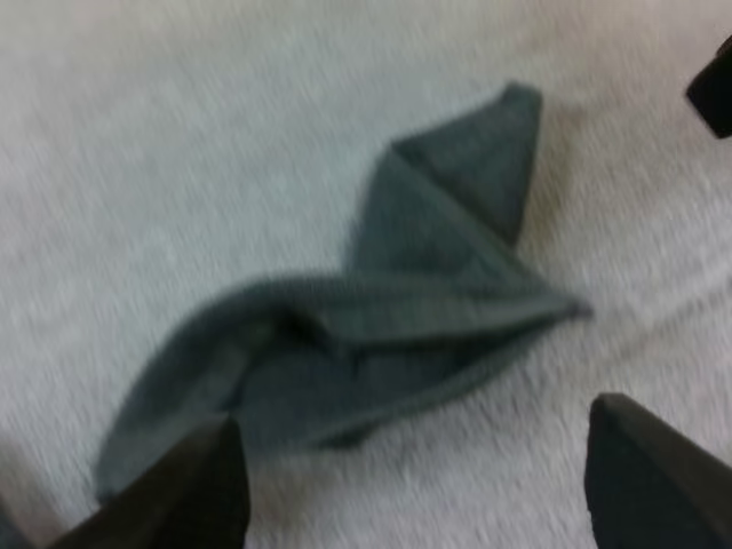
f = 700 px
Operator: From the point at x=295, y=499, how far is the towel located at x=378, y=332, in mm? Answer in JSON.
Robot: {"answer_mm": 79}
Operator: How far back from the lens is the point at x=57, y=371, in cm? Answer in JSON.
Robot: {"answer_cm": 31.5}
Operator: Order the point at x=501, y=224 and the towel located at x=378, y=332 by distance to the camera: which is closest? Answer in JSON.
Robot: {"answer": "towel located at x=378, y=332"}
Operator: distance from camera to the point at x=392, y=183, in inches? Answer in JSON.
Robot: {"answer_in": 14.5}
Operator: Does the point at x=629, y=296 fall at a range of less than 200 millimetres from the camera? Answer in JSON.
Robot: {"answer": false}
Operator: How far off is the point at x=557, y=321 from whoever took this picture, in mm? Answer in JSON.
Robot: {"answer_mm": 345}
